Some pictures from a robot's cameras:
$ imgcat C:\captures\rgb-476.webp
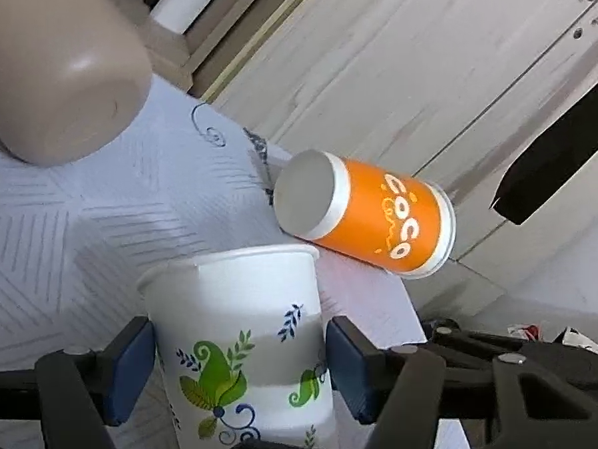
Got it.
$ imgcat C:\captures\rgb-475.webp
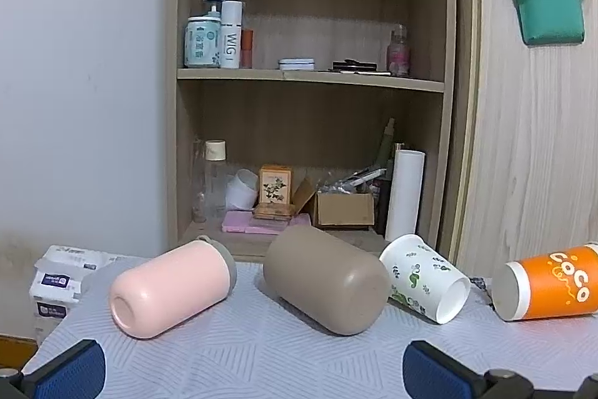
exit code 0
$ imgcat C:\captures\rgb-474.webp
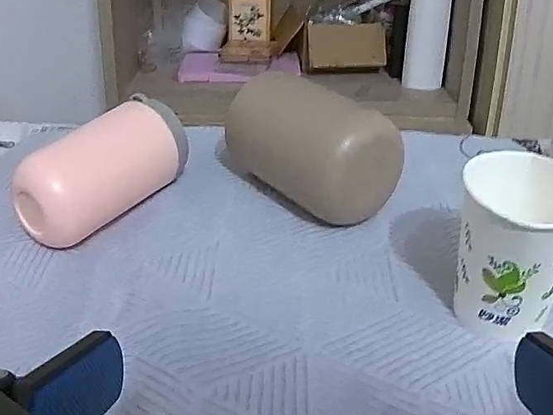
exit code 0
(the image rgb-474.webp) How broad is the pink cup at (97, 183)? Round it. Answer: 6cm
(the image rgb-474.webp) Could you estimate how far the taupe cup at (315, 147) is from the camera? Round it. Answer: 35cm
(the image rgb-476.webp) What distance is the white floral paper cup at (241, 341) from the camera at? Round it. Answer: 13cm
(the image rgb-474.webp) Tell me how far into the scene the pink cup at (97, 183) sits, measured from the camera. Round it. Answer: 33cm
